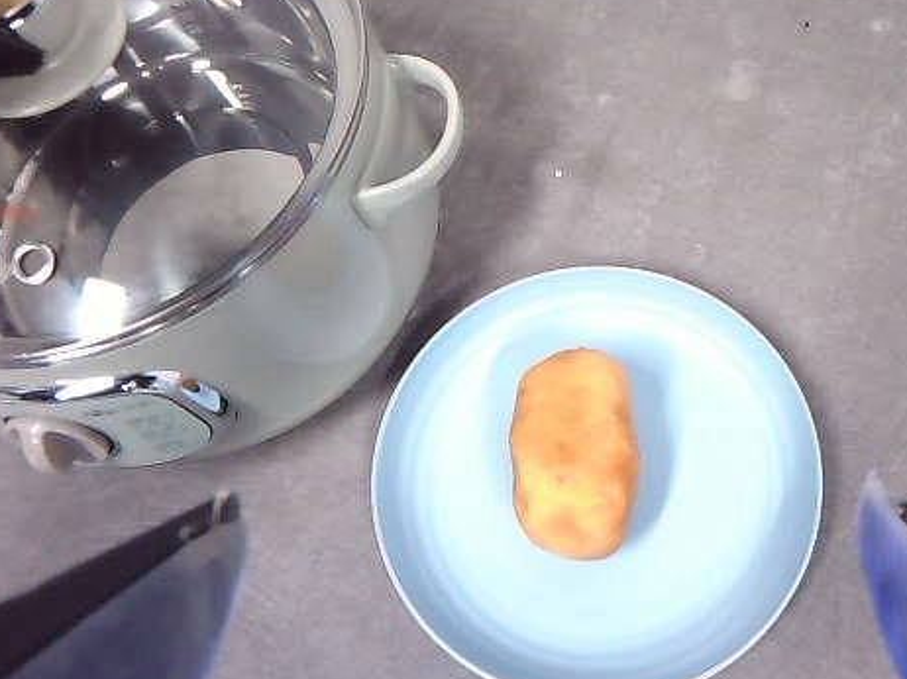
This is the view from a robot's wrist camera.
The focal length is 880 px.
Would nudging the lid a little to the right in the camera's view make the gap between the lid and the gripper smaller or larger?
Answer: smaller
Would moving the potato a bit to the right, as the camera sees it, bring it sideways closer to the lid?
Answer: no
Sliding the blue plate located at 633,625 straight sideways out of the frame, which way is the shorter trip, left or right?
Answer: right
